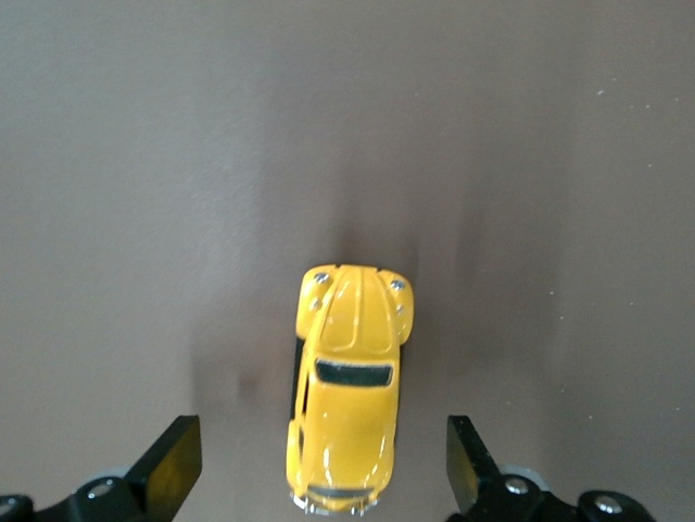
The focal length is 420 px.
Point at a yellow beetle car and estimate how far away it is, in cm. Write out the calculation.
Pixel: (355, 309)
Endpoints: (293, 384), (398, 397)
Size in the image = √((398 − 293)² + (397 − 384)²) = 106 px
Physical size ≈ 4.5 cm
Depth = focal length × physical size / size in the image = 420 × 4.5 / 106 = 17.8 cm
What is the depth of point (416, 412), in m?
0.197
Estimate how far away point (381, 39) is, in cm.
17.7
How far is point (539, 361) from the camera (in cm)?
19.9
